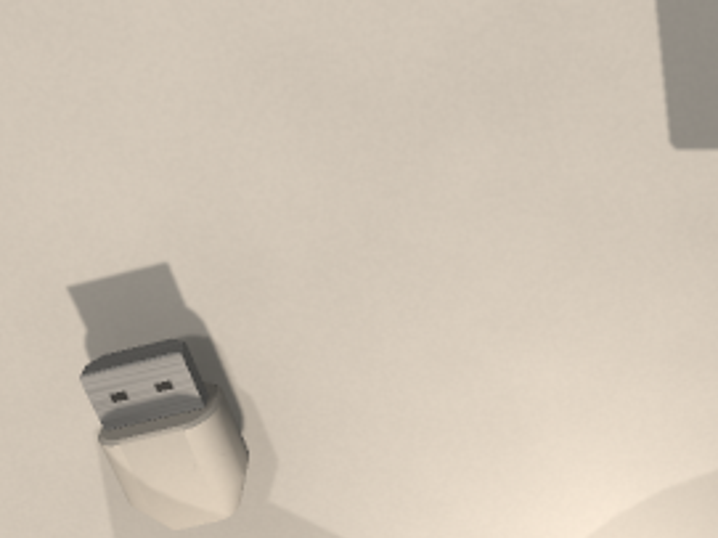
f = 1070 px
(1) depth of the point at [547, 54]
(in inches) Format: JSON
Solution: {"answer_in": 4.9}
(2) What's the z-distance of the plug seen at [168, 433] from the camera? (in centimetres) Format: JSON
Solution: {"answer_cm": 14.3}
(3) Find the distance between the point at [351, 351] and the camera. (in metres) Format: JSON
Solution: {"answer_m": 0.147}
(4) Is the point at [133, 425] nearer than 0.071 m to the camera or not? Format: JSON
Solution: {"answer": false}
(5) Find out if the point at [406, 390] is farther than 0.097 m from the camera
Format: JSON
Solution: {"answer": true}
